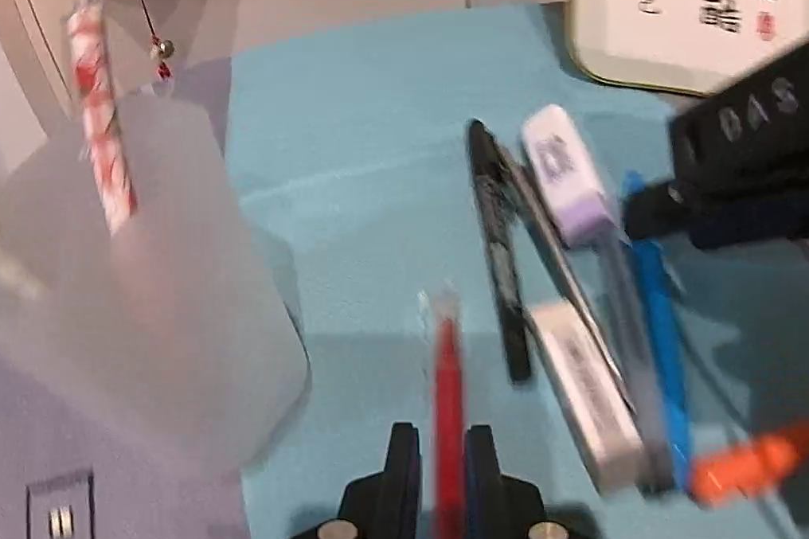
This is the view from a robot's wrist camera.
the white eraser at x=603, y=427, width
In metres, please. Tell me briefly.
Best guess: 0.018 metres.

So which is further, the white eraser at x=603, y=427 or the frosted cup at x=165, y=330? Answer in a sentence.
The white eraser is farther.

